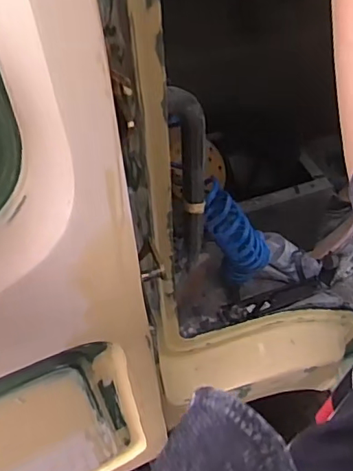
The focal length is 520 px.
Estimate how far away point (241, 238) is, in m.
0.72
